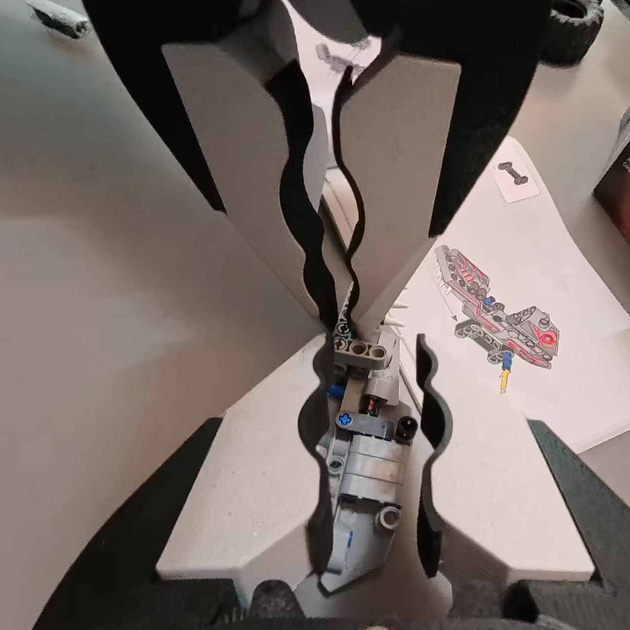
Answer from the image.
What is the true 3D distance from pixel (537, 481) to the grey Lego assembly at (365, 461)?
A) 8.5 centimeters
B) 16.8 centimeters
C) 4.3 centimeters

A

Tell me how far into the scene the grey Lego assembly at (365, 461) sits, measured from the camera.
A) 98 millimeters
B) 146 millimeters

B

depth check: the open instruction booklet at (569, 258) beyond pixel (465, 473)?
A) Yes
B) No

A

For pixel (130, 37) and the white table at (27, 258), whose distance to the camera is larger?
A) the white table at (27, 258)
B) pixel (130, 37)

A

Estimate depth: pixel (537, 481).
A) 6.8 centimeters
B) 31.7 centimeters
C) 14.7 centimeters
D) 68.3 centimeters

A

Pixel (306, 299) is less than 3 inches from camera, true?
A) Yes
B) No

B

